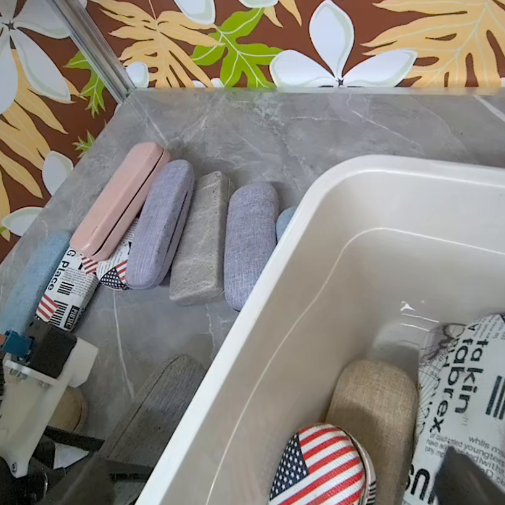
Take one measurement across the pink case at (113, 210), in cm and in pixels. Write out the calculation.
Real span: about 15.9 cm
Edges: (85, 255), (158, 144)
Apparent span = sqrt((158 - 85)^2 + (255 - 144)^2) = 133 px
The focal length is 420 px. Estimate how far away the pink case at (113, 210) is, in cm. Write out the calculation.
Distance = focal length * real span / apparent span = 420 * 15.9 / 133 = 50.2 cm
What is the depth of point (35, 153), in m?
0.748
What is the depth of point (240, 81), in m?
0.708
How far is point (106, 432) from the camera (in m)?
0.434
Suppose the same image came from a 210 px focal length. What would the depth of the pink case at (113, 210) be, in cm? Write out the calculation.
Distance = focal length * real span / apparent span = 210 * 15.9 / 133 = 25.1 cm
